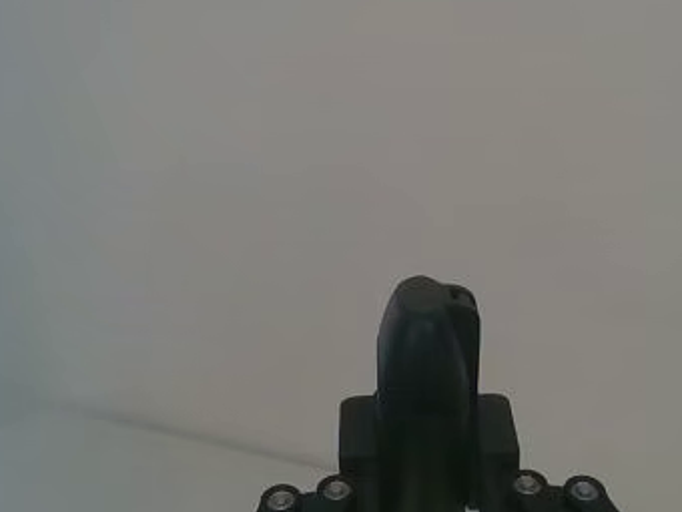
**Which has more distance from the camera: point column 99, row 143 or point column 81, row 394?**
point column 81, row 394

**How far does the camera sit from point column 71, row 7? Round it.**
roughly 26 in

**For this photo, is point column 5, row 29 or point column 426, row 111 closer to the camera?**
point column 426, row 111

**Need depth of point column 504, row 91 from the camera. Round it.**
roughly 19 in

**Where along the depth axis is point column 169, row 328, counting from the camera? Round it.**
roughly 27 in

**Determine the distance from point column 504, row 91 to point column 5, row 29. Round it.**
roughly 18 in

